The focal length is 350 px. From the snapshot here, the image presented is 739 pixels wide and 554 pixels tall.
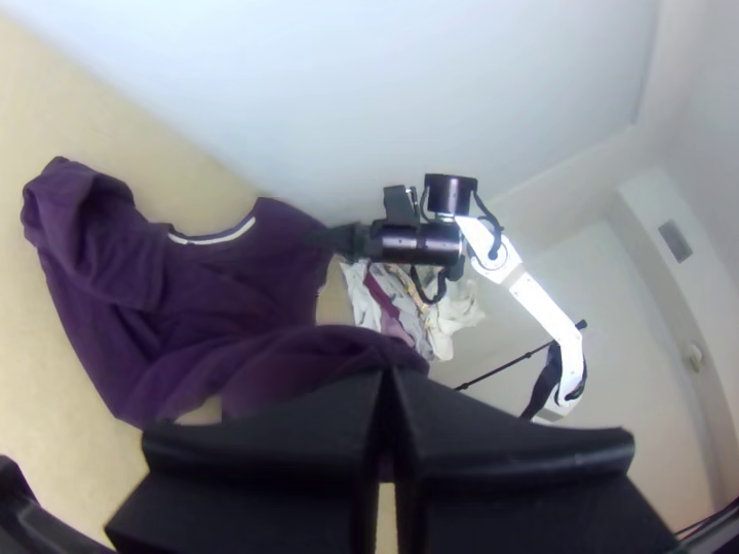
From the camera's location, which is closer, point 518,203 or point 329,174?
point 329,174

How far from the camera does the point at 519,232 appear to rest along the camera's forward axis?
5.380 feet

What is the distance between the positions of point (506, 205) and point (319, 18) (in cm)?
107.7

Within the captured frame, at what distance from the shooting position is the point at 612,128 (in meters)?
1.073

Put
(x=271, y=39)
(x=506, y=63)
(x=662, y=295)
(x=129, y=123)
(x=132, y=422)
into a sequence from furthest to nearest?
(x=662, y=295) > (x=506, y=63) > (x=271, y=39) > (x=129, y=123) > (x=132, y=422)

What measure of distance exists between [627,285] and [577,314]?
0.401 metres

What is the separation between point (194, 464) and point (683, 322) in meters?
2.257

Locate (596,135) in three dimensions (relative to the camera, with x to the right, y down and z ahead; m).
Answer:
(0.878, -0.559, 1.094)

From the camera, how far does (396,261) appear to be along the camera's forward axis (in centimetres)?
46.2

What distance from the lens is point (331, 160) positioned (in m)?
0.810

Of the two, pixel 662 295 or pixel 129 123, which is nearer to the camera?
pixel 129 123

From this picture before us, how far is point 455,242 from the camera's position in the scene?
449 mm

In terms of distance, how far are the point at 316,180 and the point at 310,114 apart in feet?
0.674

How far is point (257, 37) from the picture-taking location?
476mm

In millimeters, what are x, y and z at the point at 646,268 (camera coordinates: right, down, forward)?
(1665, -62, 1662)

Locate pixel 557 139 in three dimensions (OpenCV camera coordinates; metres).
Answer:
(0.649, -0.486, 1.041)

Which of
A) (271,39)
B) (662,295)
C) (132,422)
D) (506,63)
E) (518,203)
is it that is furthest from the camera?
(662,295)

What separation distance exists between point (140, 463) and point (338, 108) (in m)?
0.700

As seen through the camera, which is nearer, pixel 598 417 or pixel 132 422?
pixel 132 422

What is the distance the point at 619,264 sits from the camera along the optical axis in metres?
1.852

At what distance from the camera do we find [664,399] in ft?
4.925

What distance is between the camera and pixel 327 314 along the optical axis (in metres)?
0.657

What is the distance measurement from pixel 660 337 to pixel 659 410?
1.526 ft
